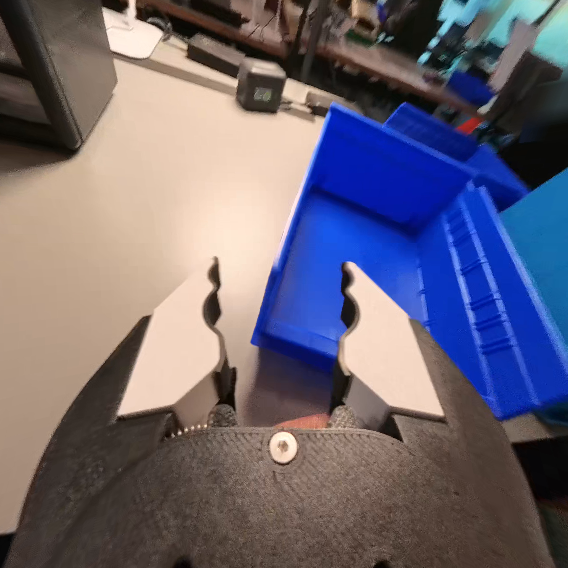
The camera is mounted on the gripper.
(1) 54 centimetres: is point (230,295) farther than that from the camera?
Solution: no
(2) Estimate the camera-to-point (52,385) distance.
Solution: The estimated depth of point (52,385) from the camera is 15.5 centimetres.
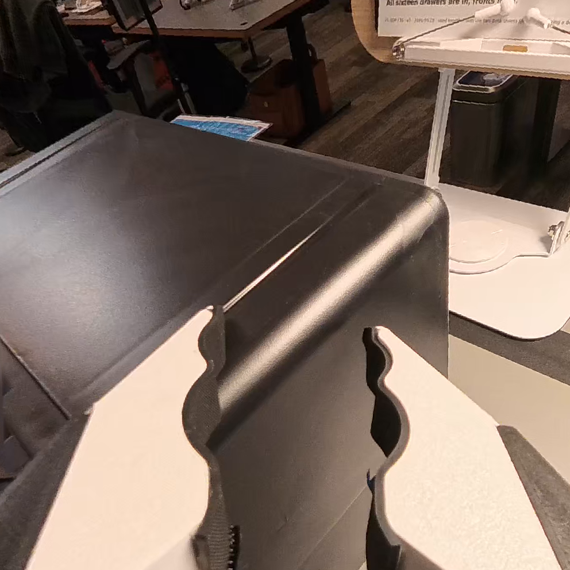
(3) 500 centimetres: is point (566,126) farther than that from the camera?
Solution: no
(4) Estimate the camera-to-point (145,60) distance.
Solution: The estimated depth of point (145,60) from the camera is 318.0 centimetres.
